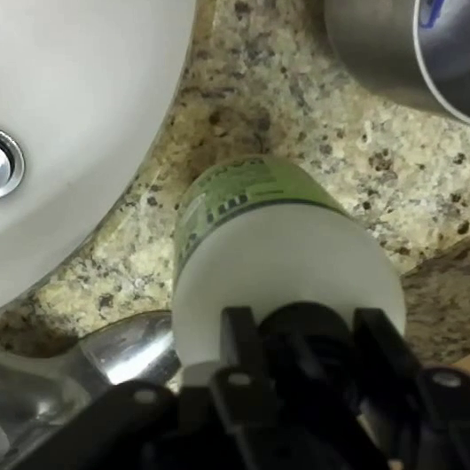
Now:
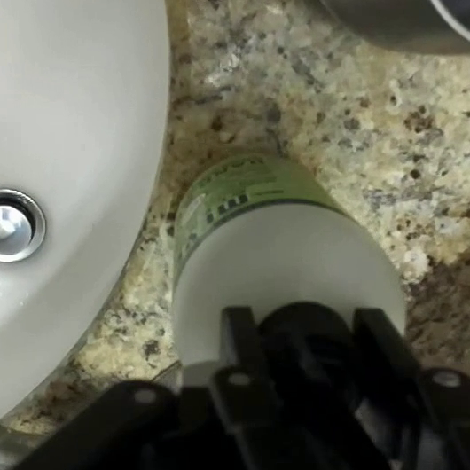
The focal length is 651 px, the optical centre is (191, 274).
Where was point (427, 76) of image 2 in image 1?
[396, 126]
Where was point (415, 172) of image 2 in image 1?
[367, 204]
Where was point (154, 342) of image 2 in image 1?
[110, 296]
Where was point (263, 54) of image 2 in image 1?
[268, 69]
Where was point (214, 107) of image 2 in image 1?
[215, 103]
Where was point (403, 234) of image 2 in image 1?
hidden
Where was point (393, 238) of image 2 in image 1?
hidden
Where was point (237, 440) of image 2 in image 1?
on the gripper
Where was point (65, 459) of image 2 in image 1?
on the gripper
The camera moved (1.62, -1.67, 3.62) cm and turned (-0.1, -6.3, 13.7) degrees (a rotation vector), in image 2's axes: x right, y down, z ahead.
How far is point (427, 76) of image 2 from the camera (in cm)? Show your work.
In image 1: (396, 126)
Lens distortion: small
With the camera's turn undone = (396, 126) rotated by (0.1, 6.3, -13.7) degrees = (434, 64)
Disparity in y = 64 - 76 = -12 px
Pixels from centre = 64 - 274 = -210 px
Depth = (focal length * move down - pixels from centre * move ahead) / disparity = (651 * (-1.67) - (-210) * 3.62) / (-12) = (-1087.17 - (-760.2)) / (-12) = -326.97 / (-12) = 27.2 cm
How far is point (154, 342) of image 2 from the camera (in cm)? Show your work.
In image 1: (110, 296)
Lens distortion: small
With the camera's turn undone = (110, 296) rotated by (0.1, 6.3, -13.7) degrees = (189, 305)
Disparity in y = 305 - 342 = -37 px
Pixels from centre = 305 - 274 = 31 px
Depth = (focal length * move down - pixels from centre * move ahead) / disparity = (651 * (-1.67) - 31 * 3.62) / (-37) = (-1087.17 - 112.22) / (-37) = -1199.39 / (-37) = 32.4 cm
